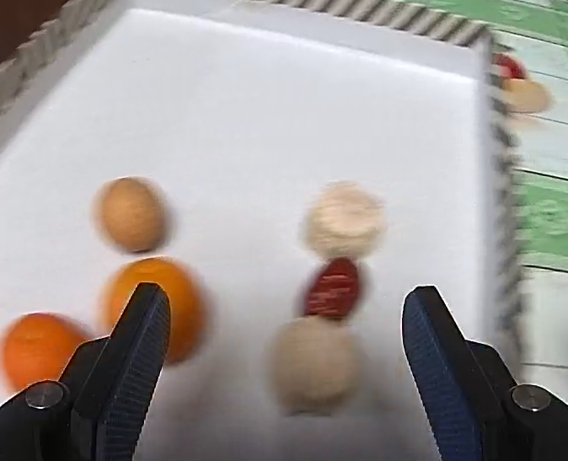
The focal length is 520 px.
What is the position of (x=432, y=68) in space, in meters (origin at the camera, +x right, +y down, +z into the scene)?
(0.085, -0.091, 0.277)

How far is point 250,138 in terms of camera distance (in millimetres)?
236

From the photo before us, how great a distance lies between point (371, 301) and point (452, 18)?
17.0cm

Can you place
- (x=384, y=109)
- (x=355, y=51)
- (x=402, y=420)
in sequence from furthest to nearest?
(x=355, y=51) > (x=384, y=109) > (x=402, y=420)

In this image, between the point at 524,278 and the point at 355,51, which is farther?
the point at 355,51

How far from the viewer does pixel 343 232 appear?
187 mm

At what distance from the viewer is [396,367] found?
17.2 centimetres

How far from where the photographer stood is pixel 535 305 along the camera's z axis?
18.9cm

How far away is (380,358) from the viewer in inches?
6.84

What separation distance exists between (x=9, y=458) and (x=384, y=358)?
0.133 meters

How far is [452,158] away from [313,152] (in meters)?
0.067

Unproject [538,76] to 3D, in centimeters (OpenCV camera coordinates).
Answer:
(16.2, -9.4, 29.0)

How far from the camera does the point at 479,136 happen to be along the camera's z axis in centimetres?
24.0

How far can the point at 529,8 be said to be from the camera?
0.348 m

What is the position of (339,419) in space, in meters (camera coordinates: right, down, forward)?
(0.018, 0.061, 0.159)

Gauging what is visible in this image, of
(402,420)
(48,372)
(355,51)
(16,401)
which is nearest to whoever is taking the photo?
(16,401)

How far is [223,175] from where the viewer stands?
0.724ft

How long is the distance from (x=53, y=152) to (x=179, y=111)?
64 mm

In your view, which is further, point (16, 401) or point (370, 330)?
point (370, 330)

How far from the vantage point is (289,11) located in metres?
0.278

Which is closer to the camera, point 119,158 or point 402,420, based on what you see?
point 402,420

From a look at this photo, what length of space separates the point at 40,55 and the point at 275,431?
0.199 meters

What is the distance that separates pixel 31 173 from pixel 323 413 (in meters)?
0.158
